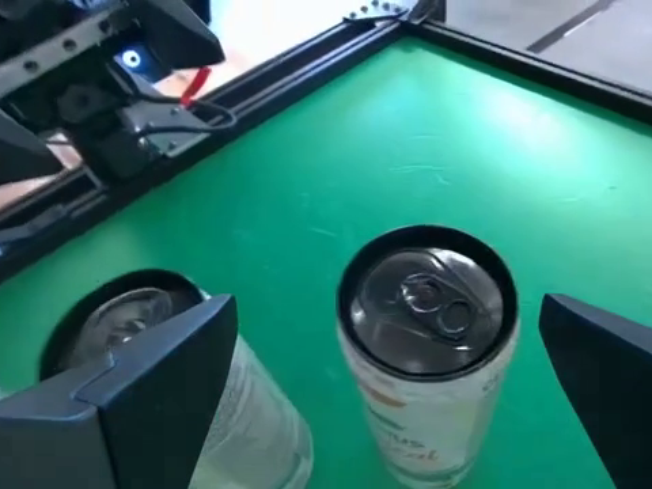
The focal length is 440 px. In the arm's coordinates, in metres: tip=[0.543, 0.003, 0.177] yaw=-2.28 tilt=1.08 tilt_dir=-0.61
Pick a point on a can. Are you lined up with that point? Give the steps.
Can: pixel (428, 330)
Spot straight below the gripper: (406, 347)
Gap right in the image ~ 0.007 m
Gap up in the image ~ 0.004 m
Image right, in the arm's axes = (cos(yaw), sin(yaw)) = (cos(-2.28), sin(-2.28)) = (-0.651, -0.759)
Image up, in the arm's axes = (-sin(yaw), cos(yaw)) = (0.759, -0.651)
Move = gap right * image right + gap up * image up = 0.007 * (-0.651, -0.759) + 0.004 * (0.759, -0.651) = (-0.002, -0.008) m
Target = tip + move = (0.543, 0.003) + (-0.002, -0.008) = (0.541, -0.005) m
Distance to move = sqrt((-0.002)**2 + (-0.008)**2) = 0.008 m
Lined up (within 0.02 m)? 0.008 < 0.02, so yes
